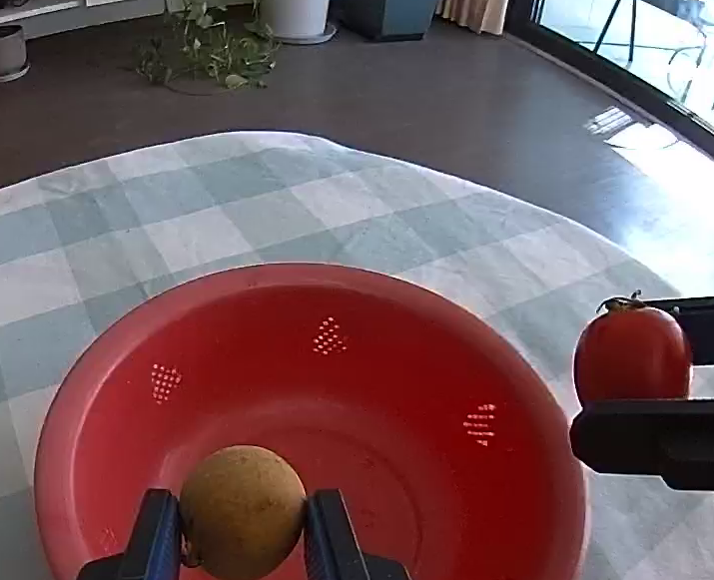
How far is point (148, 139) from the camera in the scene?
4.631 ft

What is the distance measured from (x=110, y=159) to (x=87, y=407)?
28.4 centimetres

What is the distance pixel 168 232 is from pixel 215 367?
147mm

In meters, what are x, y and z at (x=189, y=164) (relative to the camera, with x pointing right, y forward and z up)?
(-0.122, 0.442, 0.096)

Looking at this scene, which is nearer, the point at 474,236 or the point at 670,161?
the point at 474,236

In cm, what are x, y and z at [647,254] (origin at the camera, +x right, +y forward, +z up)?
(71.5, 139.0, 10.1)

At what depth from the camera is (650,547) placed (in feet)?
0.847

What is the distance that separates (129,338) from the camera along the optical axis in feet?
0.764

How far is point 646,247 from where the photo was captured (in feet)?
4.632

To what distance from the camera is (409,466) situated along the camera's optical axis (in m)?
0.269

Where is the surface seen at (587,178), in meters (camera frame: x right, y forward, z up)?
(0.644, 1.608, 0.314)

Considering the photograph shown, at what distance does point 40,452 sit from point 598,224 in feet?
4.804

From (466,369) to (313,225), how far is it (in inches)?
6.92

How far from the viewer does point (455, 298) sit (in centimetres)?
37.0

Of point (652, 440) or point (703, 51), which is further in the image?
point (703, 51)

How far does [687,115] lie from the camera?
2.011m

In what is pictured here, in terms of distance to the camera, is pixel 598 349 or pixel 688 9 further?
pixel 688 9

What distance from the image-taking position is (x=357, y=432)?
28.0 centimetres

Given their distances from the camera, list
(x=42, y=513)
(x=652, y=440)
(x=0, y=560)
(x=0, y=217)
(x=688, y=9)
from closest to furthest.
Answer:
(x=652, y=440)
(x=42, y=513)
(x=0, y=560)
(x=0, y=217)
(x=688, y=9)

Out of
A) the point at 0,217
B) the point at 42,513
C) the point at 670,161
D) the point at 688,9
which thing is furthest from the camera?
the point at 688,9

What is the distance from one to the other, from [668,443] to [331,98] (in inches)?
66.79

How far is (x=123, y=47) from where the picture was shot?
1855 millimetres

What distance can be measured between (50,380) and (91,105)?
1476 millimetres
